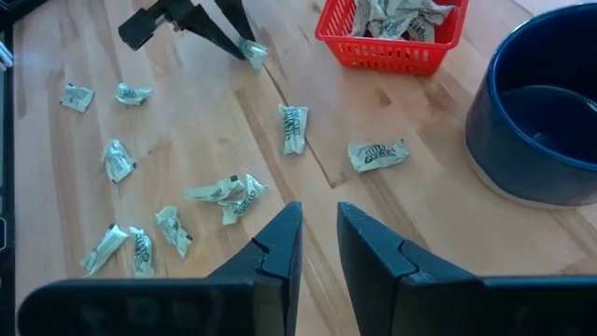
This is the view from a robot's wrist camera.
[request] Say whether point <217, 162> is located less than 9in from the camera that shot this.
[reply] no
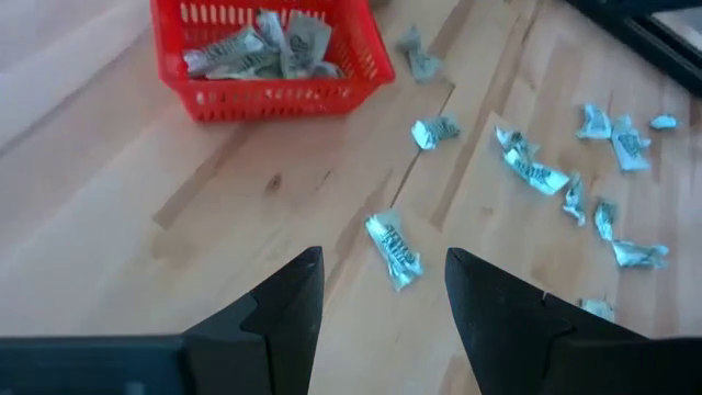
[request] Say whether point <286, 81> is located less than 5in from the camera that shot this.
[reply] no
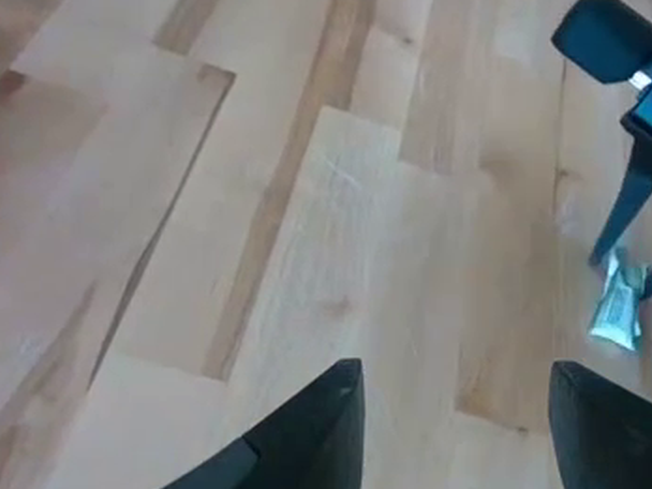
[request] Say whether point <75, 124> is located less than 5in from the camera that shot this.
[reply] no
